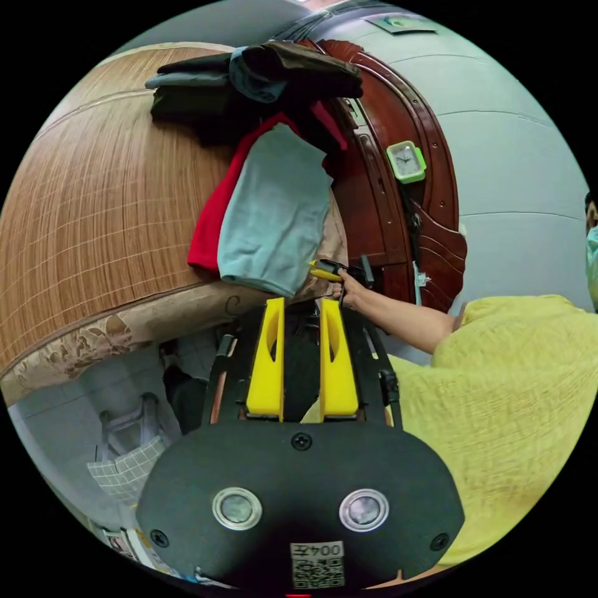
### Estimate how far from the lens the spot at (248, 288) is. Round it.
Roughly 0.56 m.

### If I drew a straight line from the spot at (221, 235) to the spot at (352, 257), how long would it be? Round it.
approx 0.71 m

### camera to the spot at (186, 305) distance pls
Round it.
Roughly 0.42 m from the viewpoint.

